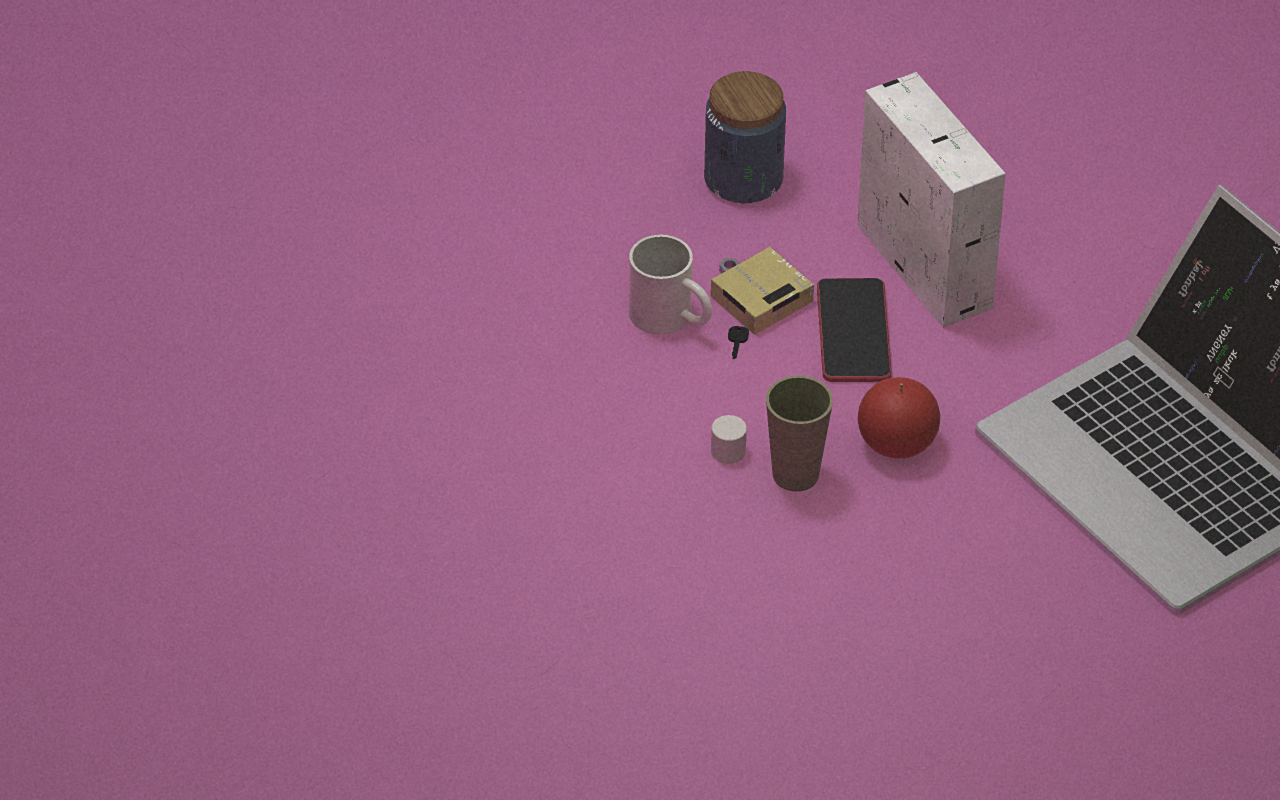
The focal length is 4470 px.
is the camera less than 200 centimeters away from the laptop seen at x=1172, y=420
No.
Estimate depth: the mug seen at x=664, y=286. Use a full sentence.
The mug seen at x=664, y=286 has a depth from the camera of 457 centimeters.
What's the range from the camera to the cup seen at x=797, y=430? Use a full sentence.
The distance from the camera to the cup seen at x=797, y=430 is 439 centimeters.
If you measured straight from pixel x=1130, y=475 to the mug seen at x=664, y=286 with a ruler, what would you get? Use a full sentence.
As the crow flies, pixel x=1130, y=475 to the mug seen at x=664, y=286 is 51 centimeters.
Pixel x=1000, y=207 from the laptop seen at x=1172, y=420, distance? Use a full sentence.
The distance from pixel x=1000, y=207 to the laptop seen at x=1172, y=420 is 28 centimeters.
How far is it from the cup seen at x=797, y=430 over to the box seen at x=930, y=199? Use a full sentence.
The distance of the cup seen at x=797, y=430 from the box seen at x=930, y=199 is about 31 centimeters.
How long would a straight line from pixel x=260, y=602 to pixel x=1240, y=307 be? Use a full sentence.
The segment joining pixel x=260, y=602 and pixel x=1240, y=307 has a length of 103 centimeters.
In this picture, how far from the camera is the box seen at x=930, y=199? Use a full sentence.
In camera coordinates, the box seen at x=930, y=199 has a depth of 454 centimeters.
